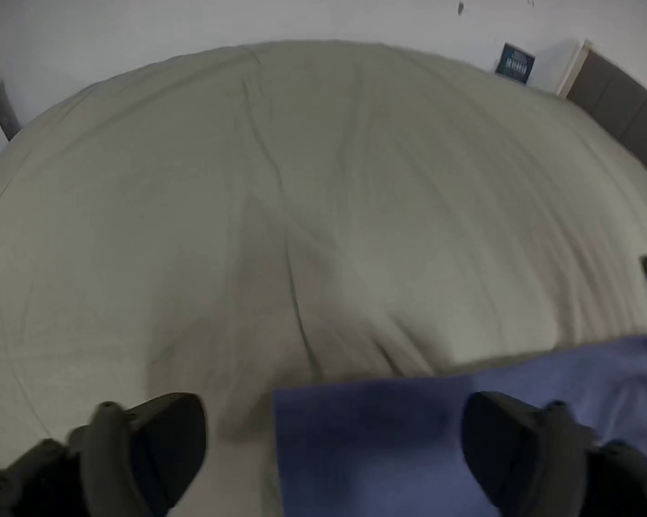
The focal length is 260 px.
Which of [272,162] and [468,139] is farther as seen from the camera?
[468,139]

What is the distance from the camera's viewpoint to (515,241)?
0.513ft

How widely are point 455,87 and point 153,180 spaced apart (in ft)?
1.50

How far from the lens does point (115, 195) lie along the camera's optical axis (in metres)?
0.16

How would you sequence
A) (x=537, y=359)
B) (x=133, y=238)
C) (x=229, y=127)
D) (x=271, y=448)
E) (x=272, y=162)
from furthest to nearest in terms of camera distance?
(x=229, y=127), (x=272, y=162), (x=133, y=238), (x=537, y=359), (x=271, y=448)

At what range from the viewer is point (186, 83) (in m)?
0.29

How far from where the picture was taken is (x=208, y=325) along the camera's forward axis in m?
0.11

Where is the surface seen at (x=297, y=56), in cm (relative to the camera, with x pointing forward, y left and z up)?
(37.0, 4.9, 35.8)

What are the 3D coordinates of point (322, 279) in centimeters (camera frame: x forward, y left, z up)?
(13.0, 0.0, -1.1)

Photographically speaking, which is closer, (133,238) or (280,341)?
(280,341)

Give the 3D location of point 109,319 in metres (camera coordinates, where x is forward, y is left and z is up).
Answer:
(0.110, 0.119, -0.032)

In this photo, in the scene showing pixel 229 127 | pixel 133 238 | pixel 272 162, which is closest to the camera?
pixel 133 238

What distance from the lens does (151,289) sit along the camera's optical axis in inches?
4.79

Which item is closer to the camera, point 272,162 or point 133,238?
point 133,238

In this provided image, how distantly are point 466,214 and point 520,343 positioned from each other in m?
0.10

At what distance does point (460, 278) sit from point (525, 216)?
0.361 feet

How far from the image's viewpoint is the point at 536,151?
25.6 cm

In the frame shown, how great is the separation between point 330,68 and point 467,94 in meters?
0.23

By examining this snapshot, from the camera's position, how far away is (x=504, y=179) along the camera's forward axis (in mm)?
199

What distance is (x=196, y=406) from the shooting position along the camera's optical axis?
7.2 cm

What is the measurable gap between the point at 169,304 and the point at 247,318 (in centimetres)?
4.4

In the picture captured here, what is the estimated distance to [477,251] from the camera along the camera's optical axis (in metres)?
0.15

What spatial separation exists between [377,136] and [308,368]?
195 mm
